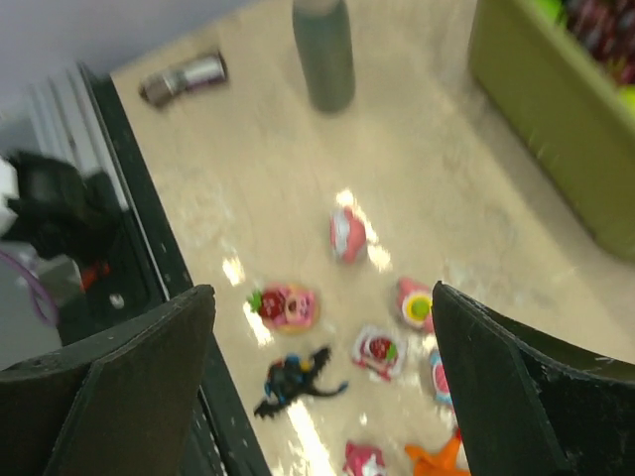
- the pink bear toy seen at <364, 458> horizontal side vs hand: Right
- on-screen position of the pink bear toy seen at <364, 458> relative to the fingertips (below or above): Below
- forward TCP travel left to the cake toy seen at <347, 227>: 0.184 m
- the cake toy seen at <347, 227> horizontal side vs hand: Right
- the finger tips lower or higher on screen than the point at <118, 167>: Lower
